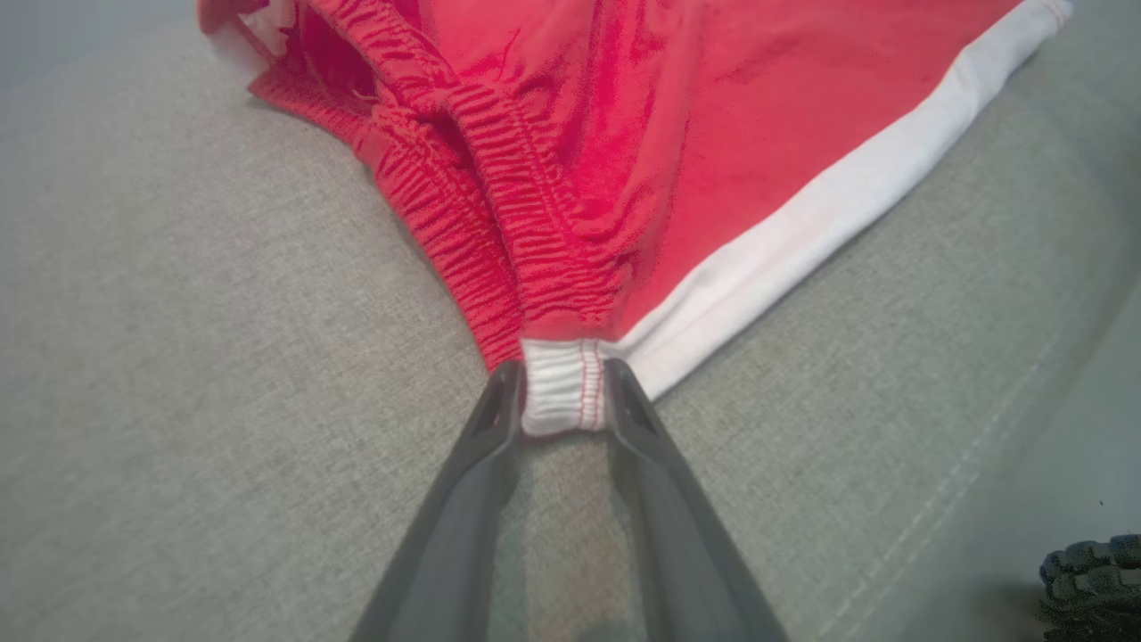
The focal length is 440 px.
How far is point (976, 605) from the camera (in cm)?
9.6
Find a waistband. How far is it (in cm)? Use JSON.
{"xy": [563, 390], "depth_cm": 9.7}
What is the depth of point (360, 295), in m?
0.116
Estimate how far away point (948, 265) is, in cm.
13.3
